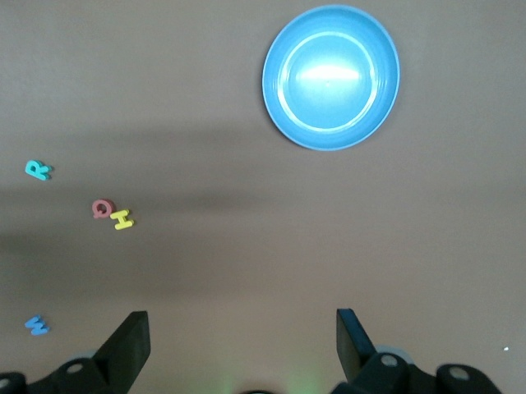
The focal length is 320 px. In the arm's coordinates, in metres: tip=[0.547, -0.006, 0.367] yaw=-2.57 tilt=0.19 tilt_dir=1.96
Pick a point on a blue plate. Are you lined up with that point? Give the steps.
Blue plate: pixel (331, 70)
Going straight down, the gripper lands at: (263, 166)
Gap right in the image ≈ 0.104 m
Gap up in the image ≈ 0.146 m
Image right, in the arm's axes = (cos(yaw), sin(yaw)) = (cos(-2.57), sin(-2.57)) = (-0.841, -0.541)
Image up, in the arm's axes = (-sin(yaw), cos(yaw)) = (0.541, -0.841)
Move = gap right × image right + gap up × image up = 0.104 × (-0.841, -0.541) + 0.146 × (0.541, -0.841) = (-0.008, -0.179) m
Goal = tip + move = (0.547, -0.006) + (-0.008, -0.179) = (0.539, -0.185) m
Length of the move = √((-0.008)² + (-0.179)²) = 0.179 m
Lined up (within 0.02 m)? 0.179 ≥ 0.02, so no
